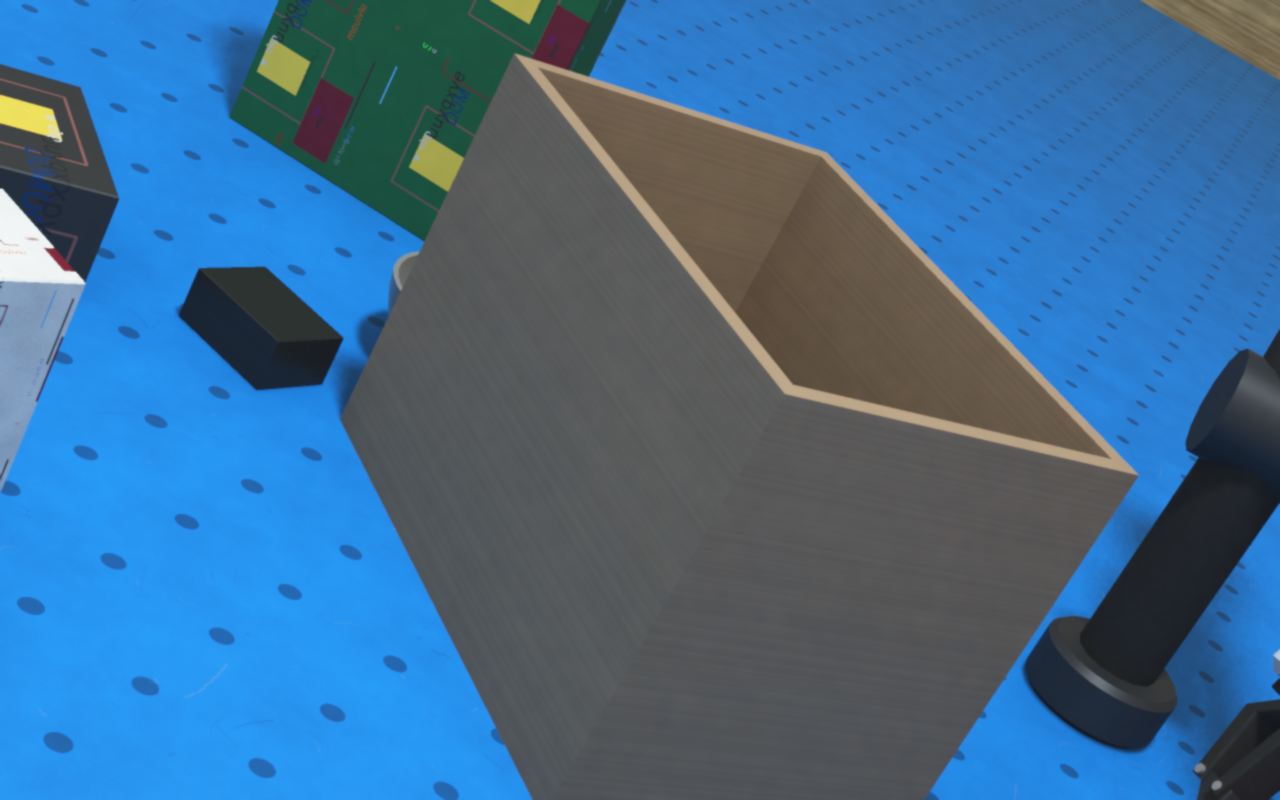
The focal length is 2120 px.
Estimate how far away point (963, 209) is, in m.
2.090
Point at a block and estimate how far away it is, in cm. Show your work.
Location: (260, 327)
Edges: (198, 271), (321, 383)
Size in the image = sqrt((321 - 198)**2 + (383 - 271)**2) = 166 px
True size ~ 8.7 cm
Depth = focal length * true size / size in the image = 2120 * 8.7 / 166 = 111.1 cm
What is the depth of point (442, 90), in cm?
134.7
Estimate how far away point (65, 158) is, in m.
1.077
